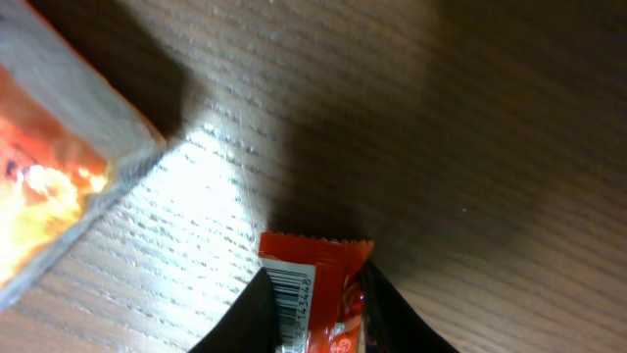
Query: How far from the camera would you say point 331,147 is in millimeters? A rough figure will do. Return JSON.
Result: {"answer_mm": 82}
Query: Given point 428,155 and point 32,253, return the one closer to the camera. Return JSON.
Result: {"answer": "point 32,253"}
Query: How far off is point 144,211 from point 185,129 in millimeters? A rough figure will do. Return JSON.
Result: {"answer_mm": 28}
